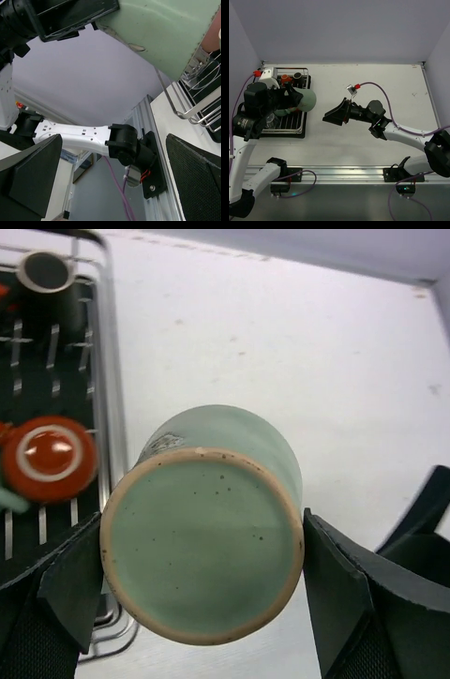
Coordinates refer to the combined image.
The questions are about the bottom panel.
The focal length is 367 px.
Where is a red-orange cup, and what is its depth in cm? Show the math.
Location: (52, 454)
Edges: (37, 418), (45, 503)
Apparent span = √((45 − 37)² + (503 − 418)²) = 85 px
True span ≈ 7.8 cm
Depth = focal length × true span / apparent span = 367 × 7.8 / 85 = 33.7 cm
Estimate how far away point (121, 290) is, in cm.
51.4
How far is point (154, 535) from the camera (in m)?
0.125
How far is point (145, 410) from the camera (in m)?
0.486
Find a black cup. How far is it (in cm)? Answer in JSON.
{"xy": [48, 274], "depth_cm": 34.6}
